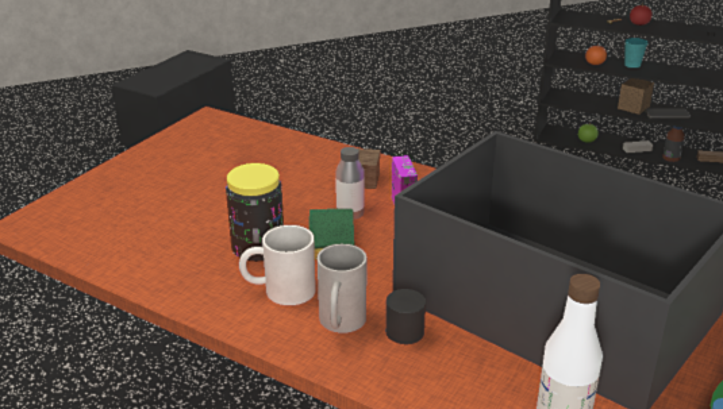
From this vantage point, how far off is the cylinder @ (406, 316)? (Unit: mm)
1131 millimeters.
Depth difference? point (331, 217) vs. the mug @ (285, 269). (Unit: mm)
186 millimeters.
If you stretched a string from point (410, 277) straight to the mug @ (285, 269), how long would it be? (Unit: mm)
178 millimeters.
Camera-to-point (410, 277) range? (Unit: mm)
1211 millimeters.
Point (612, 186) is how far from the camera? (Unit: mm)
1238 millimeters.
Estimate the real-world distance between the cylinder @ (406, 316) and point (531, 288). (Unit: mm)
169 millimeters.
